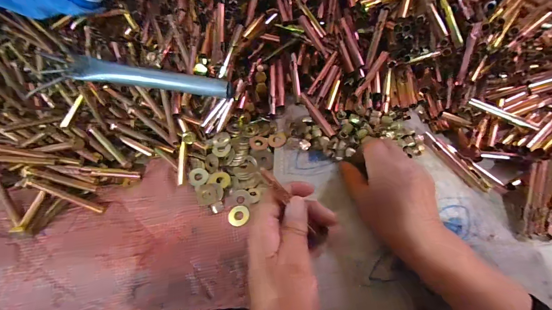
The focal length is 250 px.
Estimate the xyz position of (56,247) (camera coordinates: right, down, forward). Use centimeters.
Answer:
(-25.0, 10.5, 27.9)

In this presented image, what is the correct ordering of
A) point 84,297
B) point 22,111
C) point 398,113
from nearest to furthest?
point 84,297 < point 398,113 < point 22,111

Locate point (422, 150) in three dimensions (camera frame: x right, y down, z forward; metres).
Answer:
(0.185, -0.006, 0.309)

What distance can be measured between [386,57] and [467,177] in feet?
0.626

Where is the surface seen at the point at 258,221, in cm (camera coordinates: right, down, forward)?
(-1.4, 5.5, 20.0)

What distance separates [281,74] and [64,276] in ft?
1.229

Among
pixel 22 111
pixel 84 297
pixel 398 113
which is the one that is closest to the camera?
pixel 84 297

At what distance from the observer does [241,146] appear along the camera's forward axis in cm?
33.0

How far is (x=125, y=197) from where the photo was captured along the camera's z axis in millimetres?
309

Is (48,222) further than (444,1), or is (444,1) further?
(444,1)

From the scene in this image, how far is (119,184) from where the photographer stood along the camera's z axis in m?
0.318

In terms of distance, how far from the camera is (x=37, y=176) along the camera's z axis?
0.997 feet

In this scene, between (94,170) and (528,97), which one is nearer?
(94,170)

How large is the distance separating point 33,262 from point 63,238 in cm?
3.5

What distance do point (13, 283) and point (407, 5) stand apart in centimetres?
60.2

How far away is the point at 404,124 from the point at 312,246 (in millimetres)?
221

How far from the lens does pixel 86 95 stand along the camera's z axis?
1.228 feet

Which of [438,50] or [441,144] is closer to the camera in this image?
[441,144]

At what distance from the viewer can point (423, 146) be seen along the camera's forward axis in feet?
1.021

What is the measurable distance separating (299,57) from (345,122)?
0.458 feet

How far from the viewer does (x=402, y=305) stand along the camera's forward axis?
0.252 meters

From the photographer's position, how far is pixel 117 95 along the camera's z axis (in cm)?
38.2

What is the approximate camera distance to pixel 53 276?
0.896 ft
